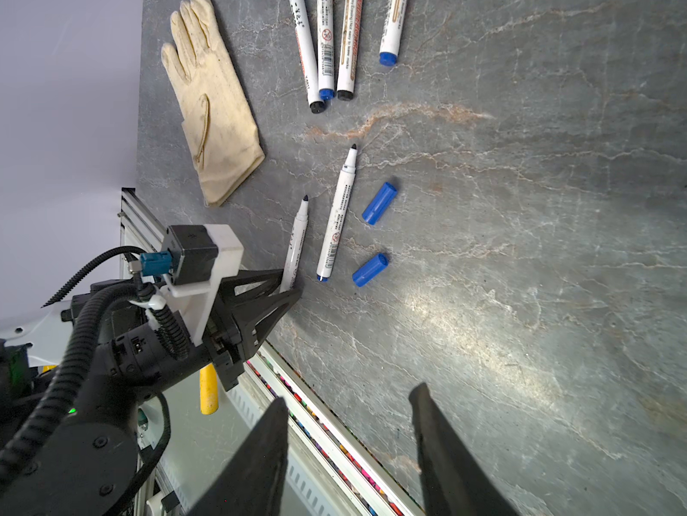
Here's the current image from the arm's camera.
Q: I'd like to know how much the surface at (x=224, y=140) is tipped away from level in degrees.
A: 1°.
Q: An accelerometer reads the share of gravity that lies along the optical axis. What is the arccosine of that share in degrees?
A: 39°.
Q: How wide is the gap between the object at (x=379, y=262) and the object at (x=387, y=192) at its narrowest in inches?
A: 1.0 inches.
